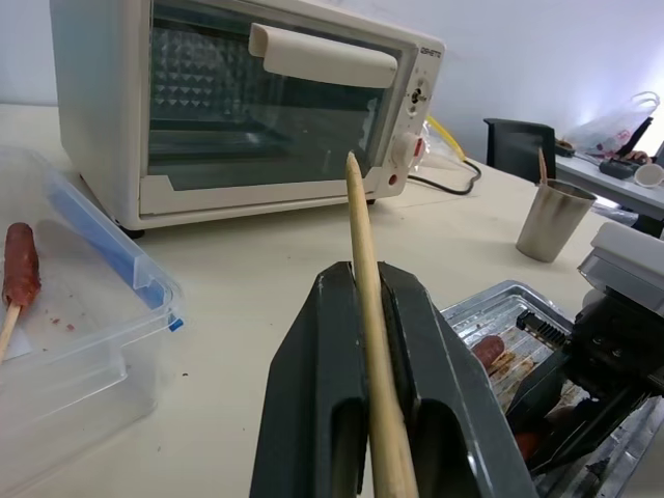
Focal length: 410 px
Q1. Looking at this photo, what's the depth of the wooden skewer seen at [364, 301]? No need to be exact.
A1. 8 centimetres.

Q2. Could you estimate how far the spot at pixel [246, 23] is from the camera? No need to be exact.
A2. 29 centimetres.

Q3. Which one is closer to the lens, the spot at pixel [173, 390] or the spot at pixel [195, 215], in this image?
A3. The spot at pixel [173, 390].

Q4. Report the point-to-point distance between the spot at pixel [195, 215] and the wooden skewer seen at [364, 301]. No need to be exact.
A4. 29 centimetres.

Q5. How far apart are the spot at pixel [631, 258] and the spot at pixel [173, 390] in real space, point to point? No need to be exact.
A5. 24 centimetres.

